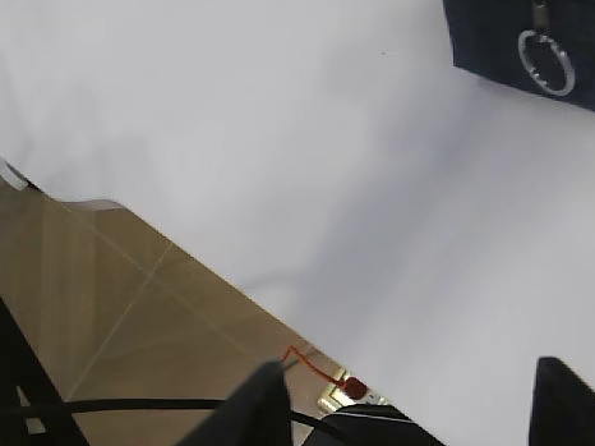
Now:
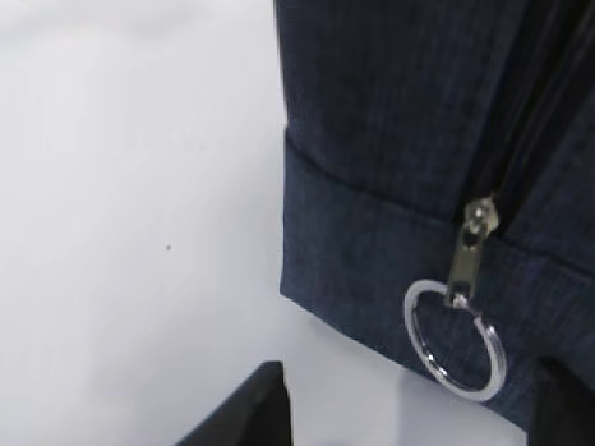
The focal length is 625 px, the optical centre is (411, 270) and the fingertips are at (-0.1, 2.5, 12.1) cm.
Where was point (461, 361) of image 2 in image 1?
[554, 73]
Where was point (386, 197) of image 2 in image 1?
out of view
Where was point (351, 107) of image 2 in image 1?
out of view
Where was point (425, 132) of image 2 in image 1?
out of view
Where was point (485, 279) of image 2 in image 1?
[554, 21]
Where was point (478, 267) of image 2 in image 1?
[547, 16]
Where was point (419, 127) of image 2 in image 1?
out of view
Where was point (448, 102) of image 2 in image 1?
out of view
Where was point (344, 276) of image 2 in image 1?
[484, 40]
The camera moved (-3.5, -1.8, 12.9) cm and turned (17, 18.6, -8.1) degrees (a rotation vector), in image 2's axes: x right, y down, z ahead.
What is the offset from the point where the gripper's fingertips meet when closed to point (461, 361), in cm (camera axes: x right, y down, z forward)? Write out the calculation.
Same point in image 1: (554, 73)
Lens distortion: small
Without the rotation = (554, 73) rotated by (-17, -18.6, 8.1) degrees = (358, 274)
Parallax in x = 358 − 461 = -103 px
Pixels from centre = 358 − 411 = -53 px
Depth = (focal length × move right − pixels from centre × move ahead) ÷ parallax = (625 × (-3.5) − (-53) × 12.9) ÷ (-103) = (-2187.5 − (-683.7)) ÷ (-103) = -1503.8 ÷ (-103) = 14.6 cm
Right of the camera = (x − centre x) × depth ÷ focal length = (461 − 411) × 14.6 ÷ 625 = 1.2 cm
Down from the camera = (y − centre y) × depth ÷ focal length = (361 − 270) × 14.6 ÷ 625 = 2.1 cm
From the fingertips = (right, down, depth) − fingertips = (1.2, 2.1, 14.6) − (-0.1, 2.5, 12.1) = (1.3, -0.4, 2.5) cm
Would closing now pinch that exact spot? no
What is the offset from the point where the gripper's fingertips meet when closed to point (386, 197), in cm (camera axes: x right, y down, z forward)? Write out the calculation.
Same point in image 1: out of view, so can't triangulate
Depth by eye ≈ 12.2 cm
Right of the camera = (x − centre x) × depth ÷ focal length = (386 − 411) × 12.2 ÷ 625 = -0.5 cm
Down from the camera = (y − centre y) × depth ÷ focal length = (197 − 270) × 12.2 ÷ 625 = -1.4 cm
From the fingertips = (right, down, depth) − fingertips = (-0.5, -1.4, 12.2) − (-0.1, 2.5, 12.1) = (-0.4, -3.9, 0.1) cm
Would closing now pinch that exact spot? no
